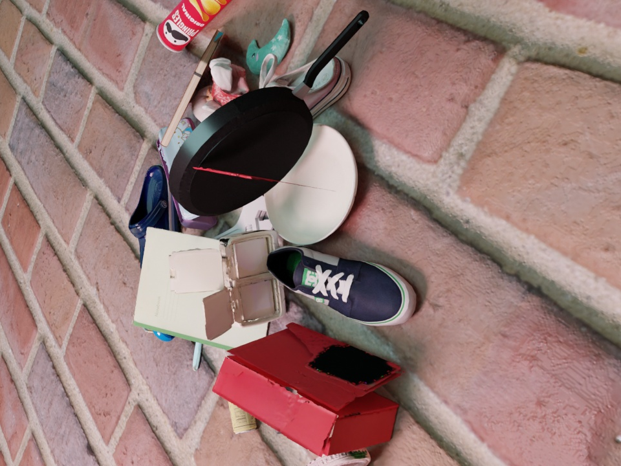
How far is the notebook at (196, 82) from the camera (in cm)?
106.3
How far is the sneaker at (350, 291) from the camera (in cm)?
82.4
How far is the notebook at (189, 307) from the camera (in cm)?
101.3
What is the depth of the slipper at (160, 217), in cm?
119.3
